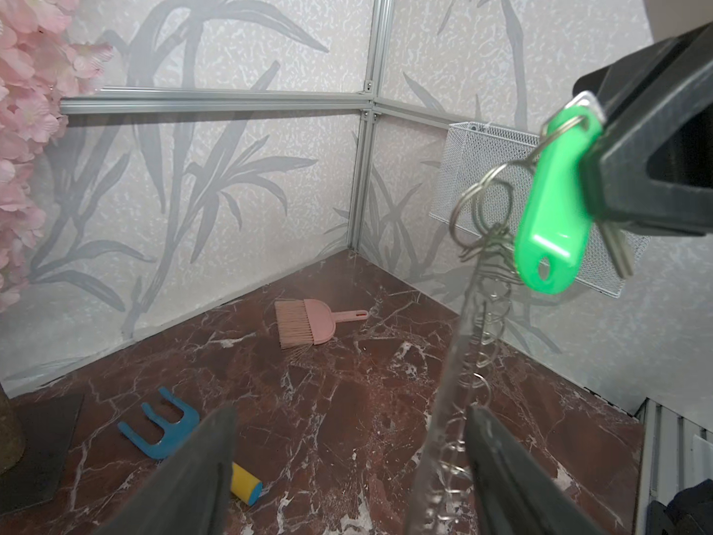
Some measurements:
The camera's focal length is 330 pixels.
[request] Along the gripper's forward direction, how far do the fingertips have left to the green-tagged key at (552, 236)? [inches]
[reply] 0.6 inches
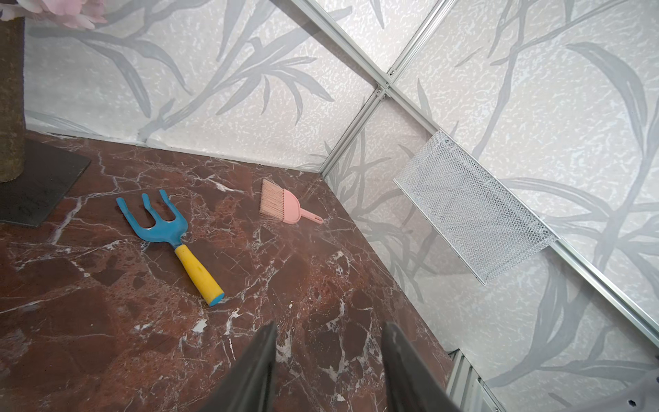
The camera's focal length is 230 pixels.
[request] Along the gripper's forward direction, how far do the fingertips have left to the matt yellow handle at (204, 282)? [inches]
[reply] 7.9 inches
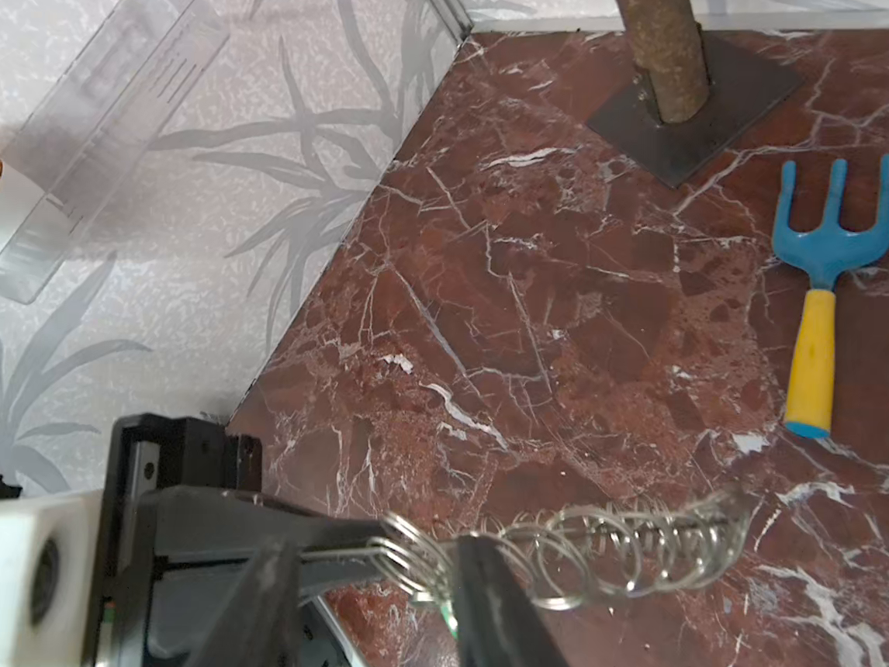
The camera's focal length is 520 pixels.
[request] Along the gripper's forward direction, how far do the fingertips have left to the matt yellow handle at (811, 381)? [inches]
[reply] 9.2 inches
